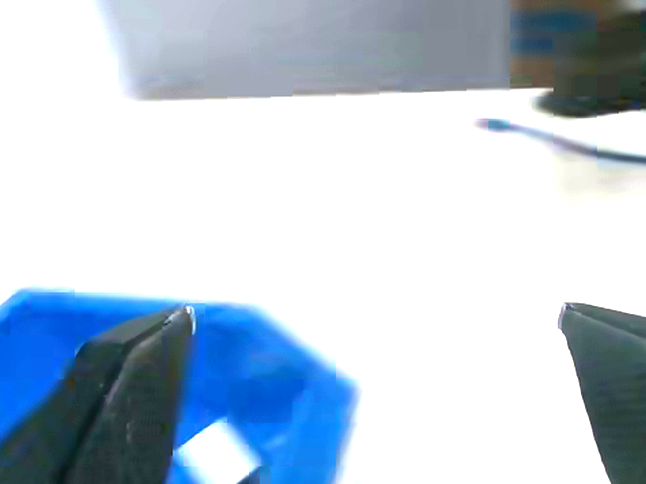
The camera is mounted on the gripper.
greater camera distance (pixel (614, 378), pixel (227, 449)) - pixel (227, 449)
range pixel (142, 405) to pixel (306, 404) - 14.8 centimetres
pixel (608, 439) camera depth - 8.2 centimetres
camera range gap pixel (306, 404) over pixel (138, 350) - 14.0 centimetres
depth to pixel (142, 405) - 7.5 centimetres
